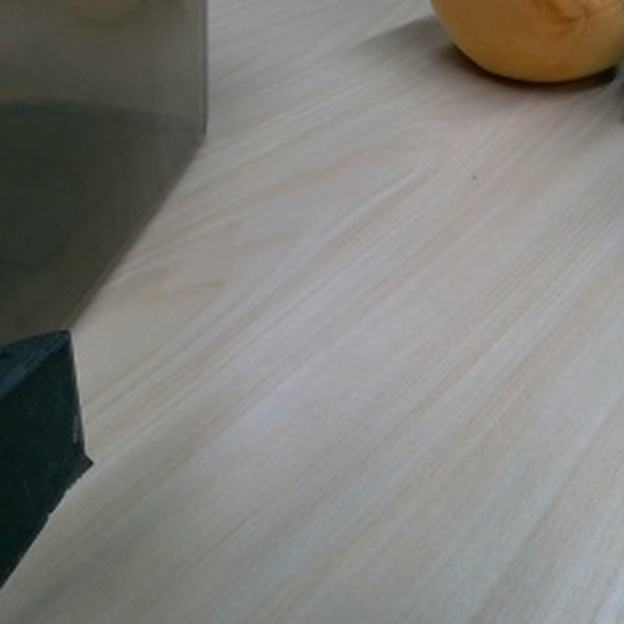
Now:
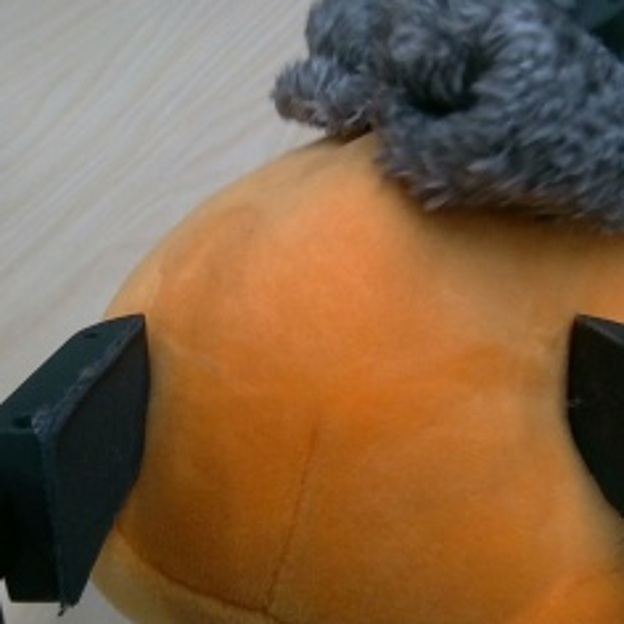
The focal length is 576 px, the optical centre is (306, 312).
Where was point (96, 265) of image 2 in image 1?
[363, 153]
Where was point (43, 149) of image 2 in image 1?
[320, 70]
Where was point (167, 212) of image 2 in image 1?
[422, 132]
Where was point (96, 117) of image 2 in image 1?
[363, 58]
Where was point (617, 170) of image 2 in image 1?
moved
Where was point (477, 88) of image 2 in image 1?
moved
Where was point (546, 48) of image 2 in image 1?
out of view
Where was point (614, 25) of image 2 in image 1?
moved
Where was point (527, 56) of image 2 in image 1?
out of view
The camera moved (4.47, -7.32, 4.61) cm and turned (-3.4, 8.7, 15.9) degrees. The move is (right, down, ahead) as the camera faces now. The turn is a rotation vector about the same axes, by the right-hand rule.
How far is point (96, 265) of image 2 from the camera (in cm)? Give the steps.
In image 1: (363, 153)
Lens distortion: small
Without the rotation = (363, 153) rotated by (3.4, -8.7, -15.9) degrees = (225, 118)
Disparity in y = 118 − 265 = -147 px
Pixels from centre = 118 − 312 = -194 px
Depth = (focal length × move down − pixels from centre × move ahead) / disparity = (576 × (-7.32) − (-194) × 4.61) / (-147) = (-4216.32 − (-894.34)) / (-147) = -3321.98 / (-147) = 22.6 cm
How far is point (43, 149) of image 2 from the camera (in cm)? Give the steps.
In image 1: (320, 70)
Lens distortion: small
Without the rotation = (320, 70) rotated by (3.4, -8.7, -15.9) degrees = (157, 43)
Disparity in x = 157 − 43 = 114 px
Pixels from centre = 157 − 306 = -149 px
Depth = (focal length × move right − pixels from centre × move ahead) / disparity = (576 × 4.47 − (-149) × 4.61) / 114 = (2574.72 − (-686.89)) / 114 = 3261.61 / 114 = 28.6 cm
